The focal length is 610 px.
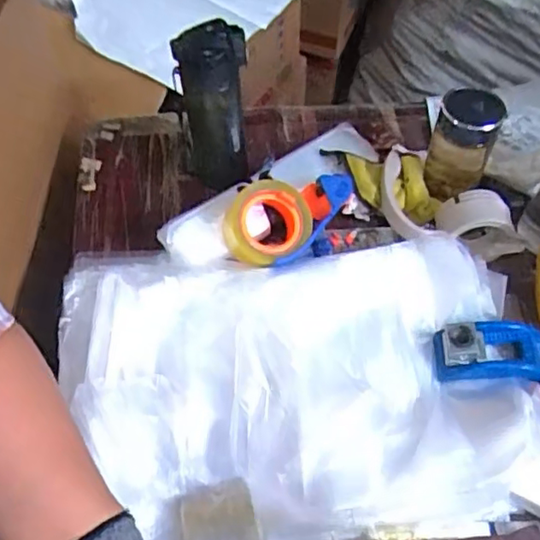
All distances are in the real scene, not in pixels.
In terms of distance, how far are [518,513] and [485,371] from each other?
0.463 feet

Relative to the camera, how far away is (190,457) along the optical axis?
22.73 inches

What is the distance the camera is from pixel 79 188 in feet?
2.502

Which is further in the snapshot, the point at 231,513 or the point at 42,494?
the point at 231,513

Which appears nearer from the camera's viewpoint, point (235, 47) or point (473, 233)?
point (235, 47)

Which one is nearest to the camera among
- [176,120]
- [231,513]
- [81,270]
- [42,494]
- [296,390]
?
[42,494]

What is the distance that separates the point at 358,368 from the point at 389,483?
0.120 metres

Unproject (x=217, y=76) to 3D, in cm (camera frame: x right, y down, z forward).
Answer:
(-5.2, -19.3, 61.5)

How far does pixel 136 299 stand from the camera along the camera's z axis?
2.178 ft

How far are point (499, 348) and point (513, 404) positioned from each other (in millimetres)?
101

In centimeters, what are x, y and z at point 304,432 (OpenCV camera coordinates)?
(3.3, 15.5, 57.1)

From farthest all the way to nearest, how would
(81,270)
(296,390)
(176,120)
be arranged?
(176,120), (81,270), (296,390)

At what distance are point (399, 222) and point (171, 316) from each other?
10.78 inches

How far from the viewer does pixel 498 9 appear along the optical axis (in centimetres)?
110.7

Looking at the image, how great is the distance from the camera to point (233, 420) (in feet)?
1.905

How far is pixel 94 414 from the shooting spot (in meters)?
0.573

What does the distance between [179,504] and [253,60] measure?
71.8 centimetres

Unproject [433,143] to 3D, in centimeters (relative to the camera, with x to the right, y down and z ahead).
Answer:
(19.3, -14.8, 70.6)

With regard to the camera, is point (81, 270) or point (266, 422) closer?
point (266, 422)

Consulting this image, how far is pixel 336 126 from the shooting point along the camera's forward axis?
77.1 centimetres

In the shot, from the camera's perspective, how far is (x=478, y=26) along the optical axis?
106.7 cm

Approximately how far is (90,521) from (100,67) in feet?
2.342

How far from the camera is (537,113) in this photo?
0.759 metres
